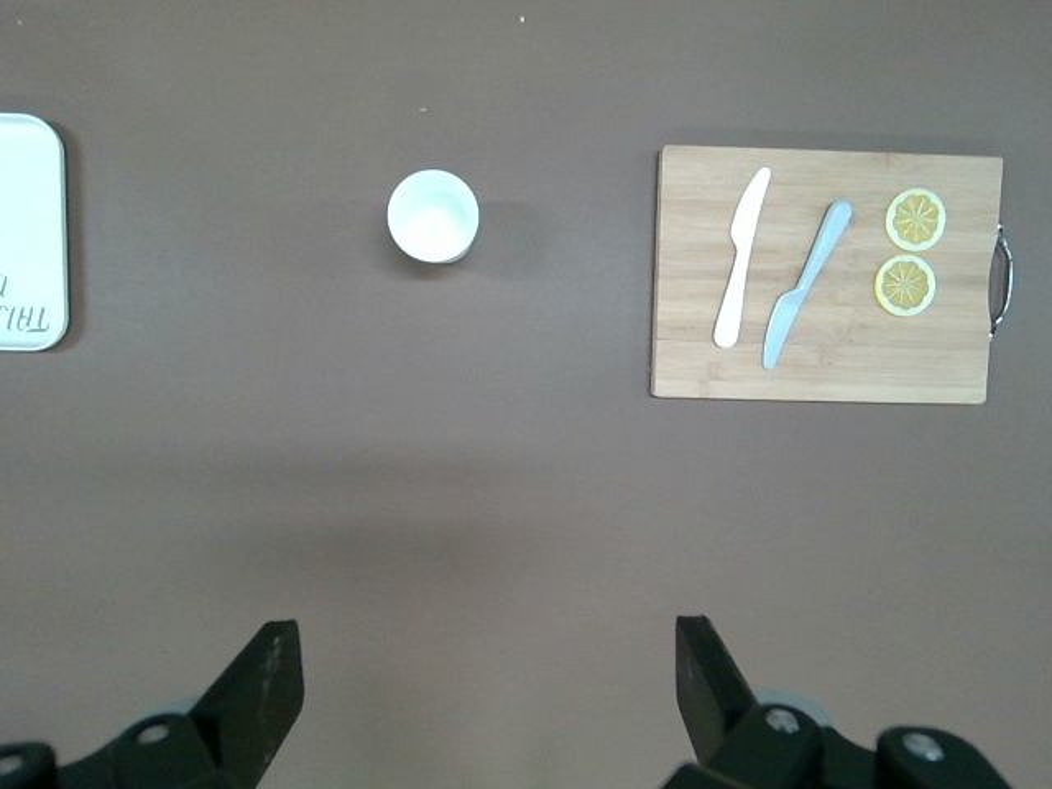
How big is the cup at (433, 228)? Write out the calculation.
Physical size ≈ 7.7 cm
Edges: (433, 170), (433, 262)
Size in the image = 262 − 170 = 92 px
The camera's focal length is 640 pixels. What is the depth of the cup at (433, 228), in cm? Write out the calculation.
Distance = focal length × physical size ÷ size in the image = 640 × 7.7 ÷ 92 = 53.6 cm
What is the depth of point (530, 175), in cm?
61.1
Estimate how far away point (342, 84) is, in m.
0.602
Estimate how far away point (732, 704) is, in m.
0.113
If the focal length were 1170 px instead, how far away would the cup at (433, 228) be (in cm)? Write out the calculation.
Distance = focal length × physical size ÷ size in the image = 1170 × 7.7 ÷ 92 = 97.9 cm
